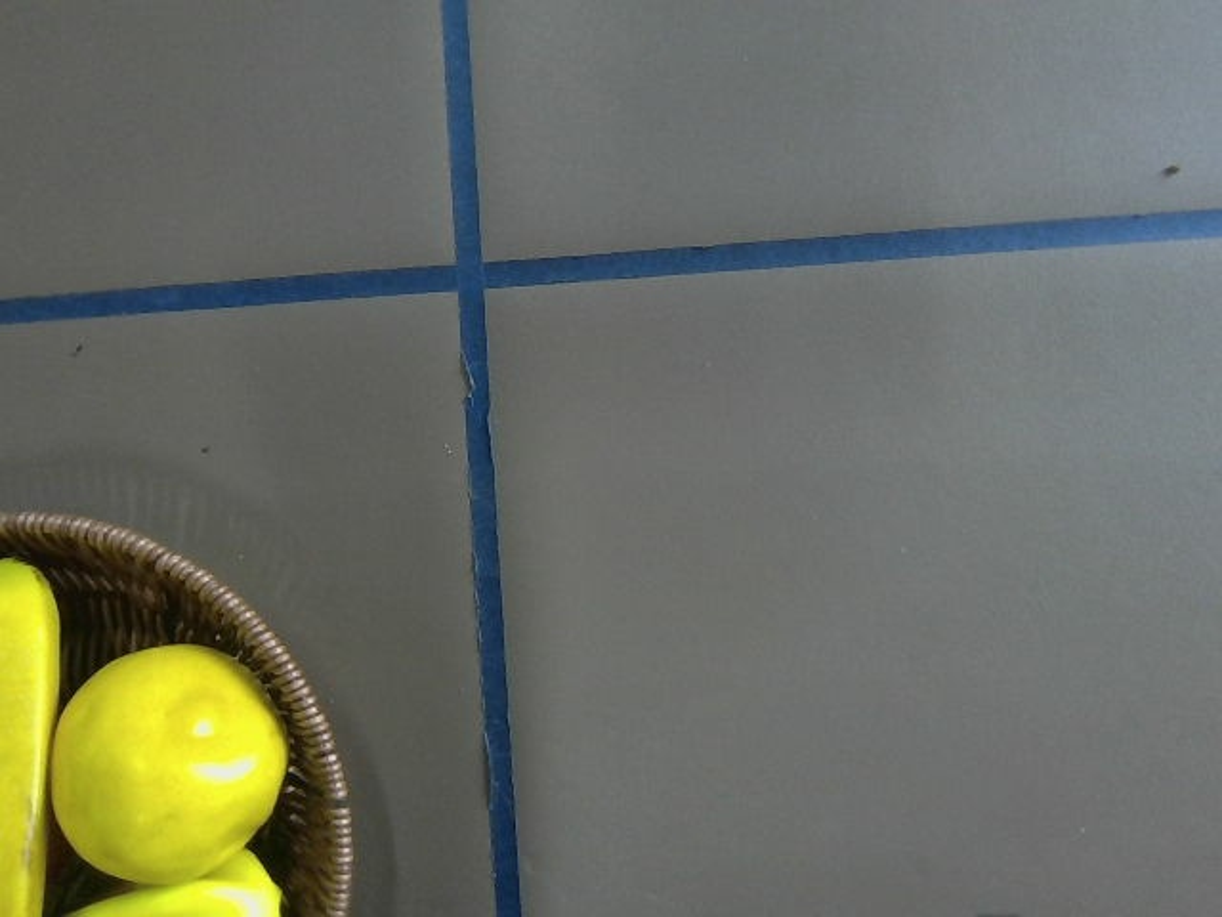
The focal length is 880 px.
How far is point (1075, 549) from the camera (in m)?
0.329
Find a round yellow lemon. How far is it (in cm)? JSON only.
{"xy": [170, 761], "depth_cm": 27.8}
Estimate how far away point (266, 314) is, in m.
0.345
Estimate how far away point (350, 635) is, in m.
0.347
